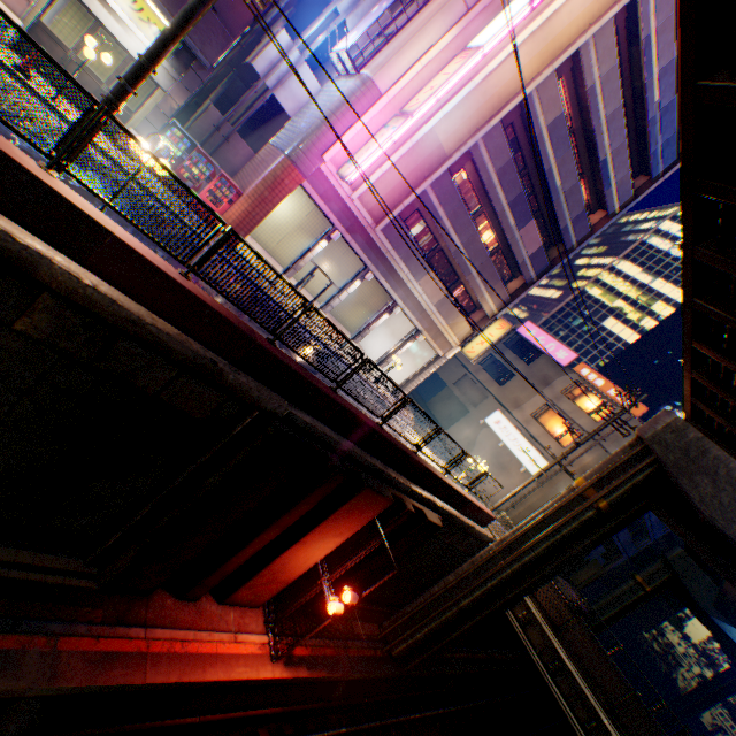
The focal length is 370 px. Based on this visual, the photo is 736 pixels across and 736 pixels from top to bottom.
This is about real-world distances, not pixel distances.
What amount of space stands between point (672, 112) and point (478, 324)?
15192mm

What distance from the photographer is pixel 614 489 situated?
14.4m

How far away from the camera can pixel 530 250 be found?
22.3 m

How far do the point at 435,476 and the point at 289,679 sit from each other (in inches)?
308

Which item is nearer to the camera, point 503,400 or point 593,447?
point 593,447

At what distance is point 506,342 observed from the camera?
3538 cm

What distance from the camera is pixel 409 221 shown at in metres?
20.3

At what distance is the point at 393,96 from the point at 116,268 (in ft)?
45.9

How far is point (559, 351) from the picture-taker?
102ft

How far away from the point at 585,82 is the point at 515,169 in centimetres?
452

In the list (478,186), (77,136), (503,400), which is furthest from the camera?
(503,400)

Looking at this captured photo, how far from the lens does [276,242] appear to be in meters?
24.2

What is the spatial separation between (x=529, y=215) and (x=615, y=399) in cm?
1531

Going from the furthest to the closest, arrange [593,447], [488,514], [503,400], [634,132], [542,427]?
1. [503,400]
2. [542,427]
3. [593,447]
4. [634,132]
5. [488,514]

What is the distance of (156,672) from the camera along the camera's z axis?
28.4ft

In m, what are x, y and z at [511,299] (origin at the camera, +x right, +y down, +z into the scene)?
(9.40, -4.49, 24.16)

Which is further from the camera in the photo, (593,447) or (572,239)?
(593,447)

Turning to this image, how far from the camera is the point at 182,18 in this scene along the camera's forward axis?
17.0 feet

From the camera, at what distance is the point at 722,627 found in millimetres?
27594

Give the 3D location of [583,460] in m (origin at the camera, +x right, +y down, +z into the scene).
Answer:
(15.26, 6.55, 26.05)

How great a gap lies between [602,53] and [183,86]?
1846 cm

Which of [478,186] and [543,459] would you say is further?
[543,459]

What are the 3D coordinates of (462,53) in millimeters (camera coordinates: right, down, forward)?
(3797, -12587, 14727)
